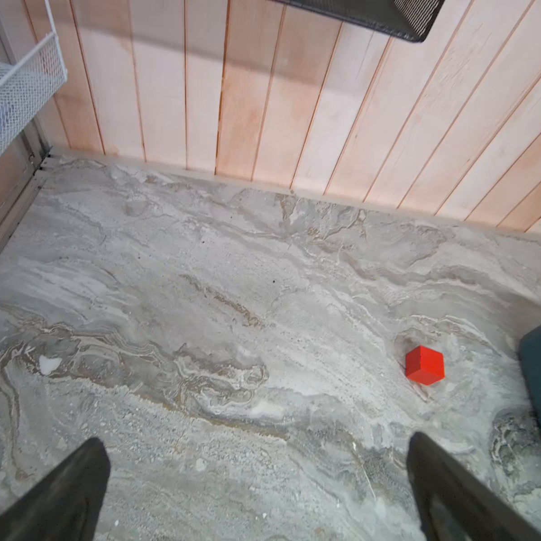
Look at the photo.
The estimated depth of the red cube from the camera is 0.341 m.
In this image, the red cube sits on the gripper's right.
